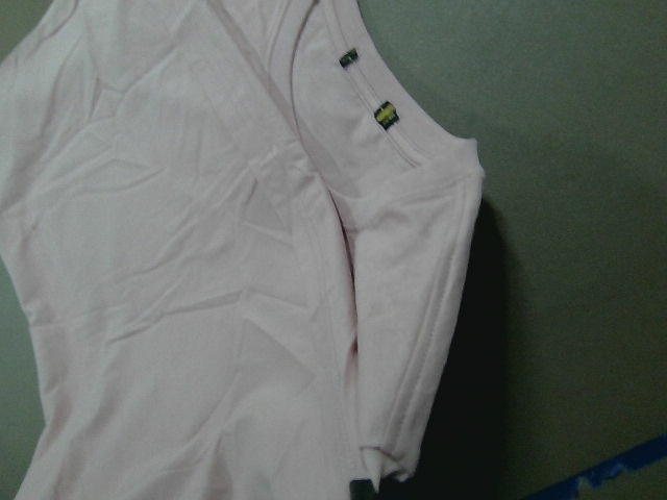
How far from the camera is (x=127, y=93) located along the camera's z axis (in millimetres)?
369

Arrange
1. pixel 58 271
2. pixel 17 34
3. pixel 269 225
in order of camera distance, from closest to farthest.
pixel 269 225 → pixel 58 271 → pixel 17 34

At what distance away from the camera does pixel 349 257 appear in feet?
0.86

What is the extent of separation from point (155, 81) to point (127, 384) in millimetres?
223

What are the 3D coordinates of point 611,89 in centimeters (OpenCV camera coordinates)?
(13.7, -7.9, 23.9)

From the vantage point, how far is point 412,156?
25.4cm

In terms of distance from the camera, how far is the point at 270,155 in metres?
0.30

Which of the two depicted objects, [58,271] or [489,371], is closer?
[489,371]

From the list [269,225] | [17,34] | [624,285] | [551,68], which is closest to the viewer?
[624,285]

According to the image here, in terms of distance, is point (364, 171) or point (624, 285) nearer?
point (624, 285)

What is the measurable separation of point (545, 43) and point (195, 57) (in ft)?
0.75

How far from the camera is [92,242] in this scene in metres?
0.38

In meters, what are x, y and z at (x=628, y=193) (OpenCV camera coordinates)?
(0.141, -0.027, 0.231)

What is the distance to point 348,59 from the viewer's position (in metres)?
0.29

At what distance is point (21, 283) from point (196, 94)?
0.743 ft

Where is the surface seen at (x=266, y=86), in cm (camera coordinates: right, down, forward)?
(-4.4, -10.3, 30.9)

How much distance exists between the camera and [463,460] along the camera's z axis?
0.837ft

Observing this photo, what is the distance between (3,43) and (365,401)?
1.542 ft

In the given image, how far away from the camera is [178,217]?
13.48 inches

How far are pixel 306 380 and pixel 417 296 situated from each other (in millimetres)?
98

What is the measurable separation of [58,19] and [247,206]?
260mm

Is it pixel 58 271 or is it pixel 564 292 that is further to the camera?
pixel 58 271

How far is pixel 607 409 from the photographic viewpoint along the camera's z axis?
229mm
